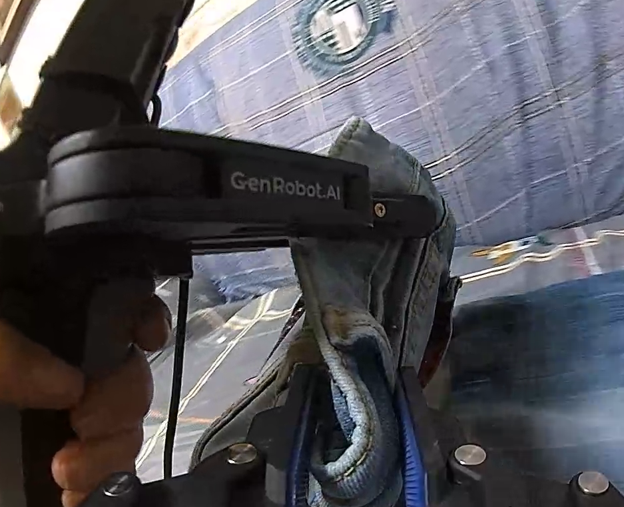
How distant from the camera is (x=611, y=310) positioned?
0.187m

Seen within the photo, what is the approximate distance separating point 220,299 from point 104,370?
2.048 ft

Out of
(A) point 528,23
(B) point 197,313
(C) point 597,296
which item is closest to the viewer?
(C) point 597,296

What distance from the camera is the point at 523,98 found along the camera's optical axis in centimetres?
37.9

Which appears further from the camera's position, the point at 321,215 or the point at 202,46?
the point at 202,46

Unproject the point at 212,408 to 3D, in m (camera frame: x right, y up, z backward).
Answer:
(-0.112, -0.169, -0.419)

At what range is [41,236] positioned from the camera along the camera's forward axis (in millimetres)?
68

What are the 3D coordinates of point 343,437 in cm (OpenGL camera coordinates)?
(0.8, -5.3, -10.9)

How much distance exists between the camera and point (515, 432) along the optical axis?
0.181m

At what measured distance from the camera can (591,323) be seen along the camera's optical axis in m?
0.193

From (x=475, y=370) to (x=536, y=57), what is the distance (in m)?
0.342

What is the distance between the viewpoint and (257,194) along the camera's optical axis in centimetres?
7.7

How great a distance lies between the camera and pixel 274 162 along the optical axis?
0.080 m

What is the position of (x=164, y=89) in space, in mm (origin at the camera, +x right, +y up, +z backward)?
(-289, 313, -707)

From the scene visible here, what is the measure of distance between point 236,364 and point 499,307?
0.336 meters

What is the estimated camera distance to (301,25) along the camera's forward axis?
514 millimetres

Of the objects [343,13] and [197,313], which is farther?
[197,313]

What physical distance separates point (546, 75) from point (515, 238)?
0.641ft

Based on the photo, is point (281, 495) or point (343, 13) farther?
point (343, 13)

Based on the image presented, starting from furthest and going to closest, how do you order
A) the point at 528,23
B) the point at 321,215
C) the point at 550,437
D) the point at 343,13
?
the point at 343,13, the point at 528,23, the point at 550,437, the point at 321,215

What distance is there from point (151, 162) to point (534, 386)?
22.0 cm

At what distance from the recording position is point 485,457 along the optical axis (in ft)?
0.239
